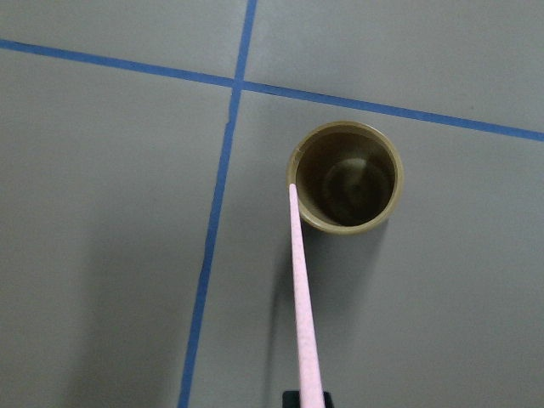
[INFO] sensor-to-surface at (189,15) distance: 42.9 centimeters.
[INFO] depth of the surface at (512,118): 43.5 centimeters.
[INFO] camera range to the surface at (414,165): 42.0 centimeters.
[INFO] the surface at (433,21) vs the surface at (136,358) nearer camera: The surface at (136,358).
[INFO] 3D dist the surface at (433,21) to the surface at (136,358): 47.8 centimeters.
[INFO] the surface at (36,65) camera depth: 41.1 centimeters.
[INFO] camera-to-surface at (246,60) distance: 42.6 centimeters.
